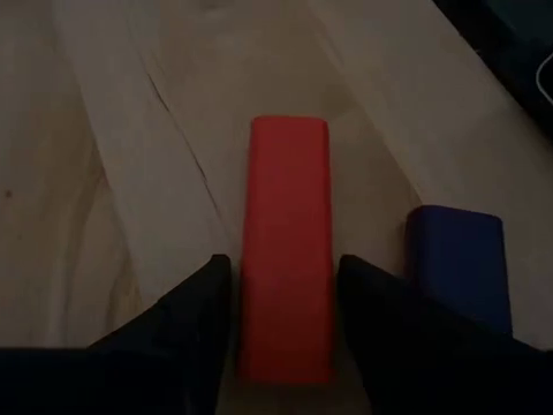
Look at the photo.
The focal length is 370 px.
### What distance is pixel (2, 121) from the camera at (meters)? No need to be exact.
0.12 meters.

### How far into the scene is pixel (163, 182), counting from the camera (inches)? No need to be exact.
About 5 inches.

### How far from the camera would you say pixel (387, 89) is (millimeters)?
It's about 137 millimeters away.

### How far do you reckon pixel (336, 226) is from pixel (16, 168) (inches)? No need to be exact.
About 4 inches apart.

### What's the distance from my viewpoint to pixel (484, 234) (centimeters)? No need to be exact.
The camera is 10 centimeters from pixel (484, 234).

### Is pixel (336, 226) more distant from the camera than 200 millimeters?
No.

